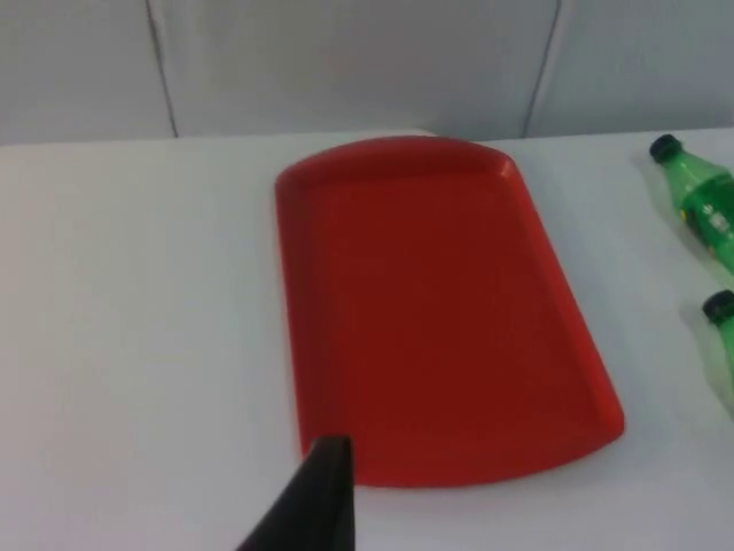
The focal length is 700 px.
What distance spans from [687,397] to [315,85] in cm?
45.9

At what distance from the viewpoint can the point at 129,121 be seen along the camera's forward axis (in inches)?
28.67

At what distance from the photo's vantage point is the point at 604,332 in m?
0.63

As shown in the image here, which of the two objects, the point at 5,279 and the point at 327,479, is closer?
the point at 327,479

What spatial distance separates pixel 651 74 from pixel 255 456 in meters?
0.59

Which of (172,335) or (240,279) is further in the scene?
(240,279)

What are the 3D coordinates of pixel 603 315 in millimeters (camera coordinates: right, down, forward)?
(210, 24, 639)

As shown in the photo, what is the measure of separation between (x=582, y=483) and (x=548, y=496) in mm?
29

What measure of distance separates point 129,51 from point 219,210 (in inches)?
6.60

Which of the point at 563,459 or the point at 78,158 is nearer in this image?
the point at 563,459

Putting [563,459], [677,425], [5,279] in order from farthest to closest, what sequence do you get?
[5,279]
[677,425]
[563,459]

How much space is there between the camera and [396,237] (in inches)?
26.81

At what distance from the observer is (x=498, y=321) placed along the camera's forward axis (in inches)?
24.55

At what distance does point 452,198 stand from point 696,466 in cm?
33.2

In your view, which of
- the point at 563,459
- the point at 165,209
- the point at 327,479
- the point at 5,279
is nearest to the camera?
the point at 327,479

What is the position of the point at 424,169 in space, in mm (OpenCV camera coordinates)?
(56, -124, 734)

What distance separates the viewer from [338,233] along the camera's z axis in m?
0.68

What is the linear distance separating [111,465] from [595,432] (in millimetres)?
371

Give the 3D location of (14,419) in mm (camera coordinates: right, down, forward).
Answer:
(-273, 100, 544)

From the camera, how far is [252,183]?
72.1cm

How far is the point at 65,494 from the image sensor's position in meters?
0.51

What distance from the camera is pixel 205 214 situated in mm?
690

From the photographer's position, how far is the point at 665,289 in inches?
26.06
